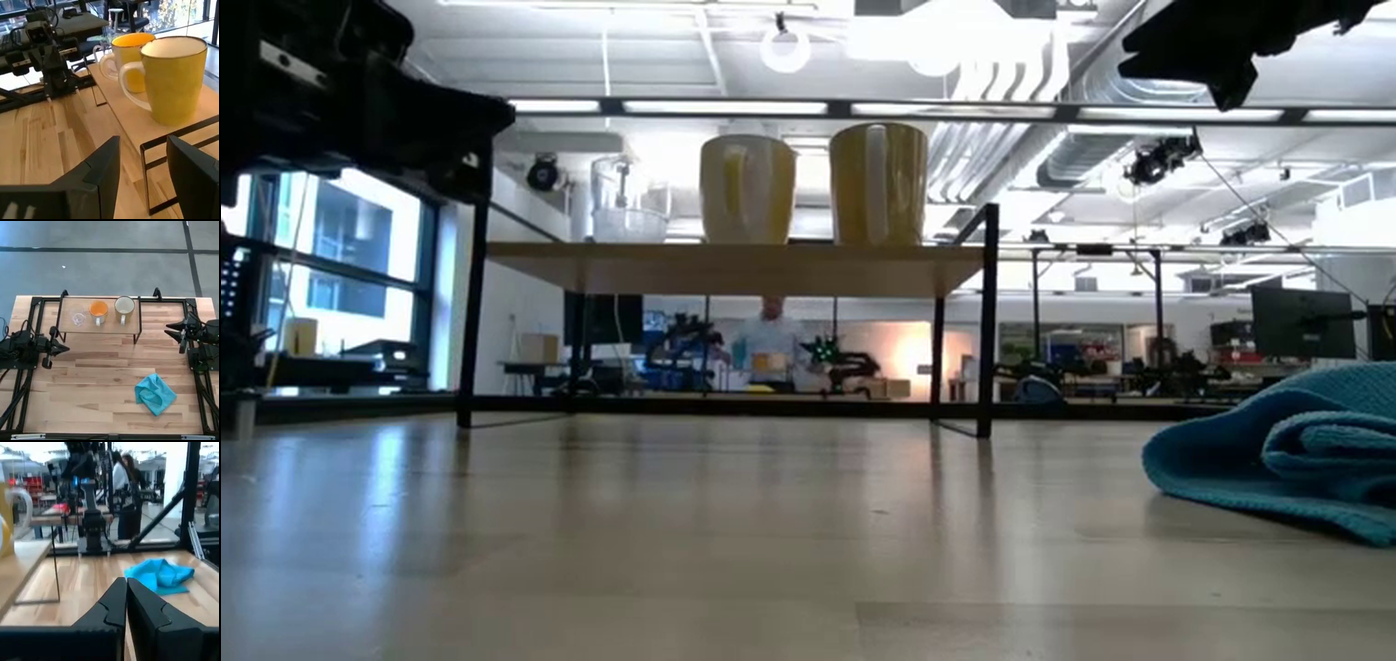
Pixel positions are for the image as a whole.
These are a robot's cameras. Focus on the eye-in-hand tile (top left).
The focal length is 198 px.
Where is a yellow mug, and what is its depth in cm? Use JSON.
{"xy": [173, 76], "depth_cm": 25.9}
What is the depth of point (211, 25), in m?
4.176
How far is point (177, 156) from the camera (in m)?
0.088
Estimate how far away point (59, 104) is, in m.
0.701
